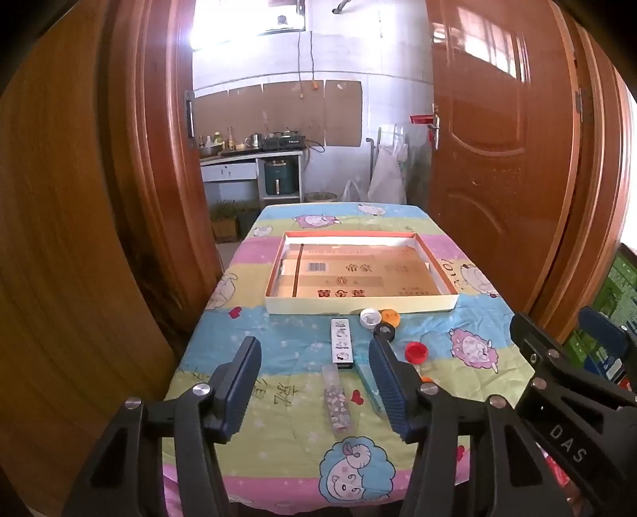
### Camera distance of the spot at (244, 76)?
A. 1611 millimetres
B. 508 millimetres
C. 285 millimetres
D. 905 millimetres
A

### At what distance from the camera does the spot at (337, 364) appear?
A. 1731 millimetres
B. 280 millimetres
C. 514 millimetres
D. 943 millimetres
B

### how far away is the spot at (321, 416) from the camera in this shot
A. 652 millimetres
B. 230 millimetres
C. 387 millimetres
B

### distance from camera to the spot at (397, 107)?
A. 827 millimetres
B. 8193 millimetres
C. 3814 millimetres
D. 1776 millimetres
D

